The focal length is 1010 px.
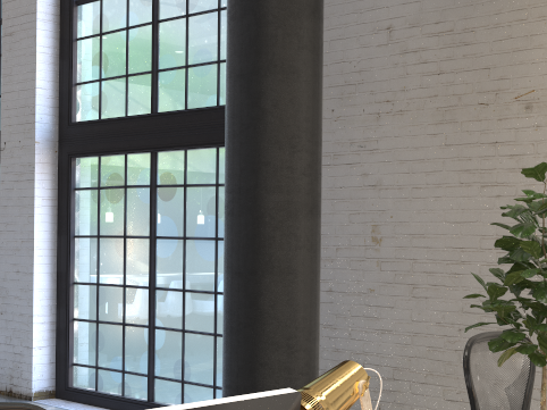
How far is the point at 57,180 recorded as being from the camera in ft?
29.8

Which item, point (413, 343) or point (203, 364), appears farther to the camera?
point (203, 364)

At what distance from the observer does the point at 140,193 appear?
8448 mm

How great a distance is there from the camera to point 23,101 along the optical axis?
9.04 meters

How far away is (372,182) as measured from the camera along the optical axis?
653 centimetres

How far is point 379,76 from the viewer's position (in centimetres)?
652

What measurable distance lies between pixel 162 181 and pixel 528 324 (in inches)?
206

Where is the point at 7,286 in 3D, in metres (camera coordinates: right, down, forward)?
(-2.46, 0.76, 9.14)

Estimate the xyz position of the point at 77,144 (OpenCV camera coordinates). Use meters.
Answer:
(-1.75, -0.54, 8.92)

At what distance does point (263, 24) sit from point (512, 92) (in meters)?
1.57

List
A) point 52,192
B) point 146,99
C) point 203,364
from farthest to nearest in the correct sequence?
point 52,192 > point 146,99 > point 203,364

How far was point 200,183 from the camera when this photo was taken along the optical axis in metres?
7.98

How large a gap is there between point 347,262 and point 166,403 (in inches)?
94.5

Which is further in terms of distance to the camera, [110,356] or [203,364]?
[110,356]

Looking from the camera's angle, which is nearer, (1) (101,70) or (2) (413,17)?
(2) (413,17)

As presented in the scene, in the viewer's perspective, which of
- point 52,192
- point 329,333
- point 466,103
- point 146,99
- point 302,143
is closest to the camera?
point 302,143

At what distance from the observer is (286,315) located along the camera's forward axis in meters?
5.27

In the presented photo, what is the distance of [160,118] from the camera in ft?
27.0

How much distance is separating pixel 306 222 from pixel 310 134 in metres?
0.46

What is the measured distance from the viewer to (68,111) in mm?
9022

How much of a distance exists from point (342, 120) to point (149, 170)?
2264 mm

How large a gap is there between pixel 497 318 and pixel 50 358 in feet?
20.6

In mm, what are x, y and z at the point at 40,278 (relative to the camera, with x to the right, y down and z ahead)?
(-2103, 665, 8926)
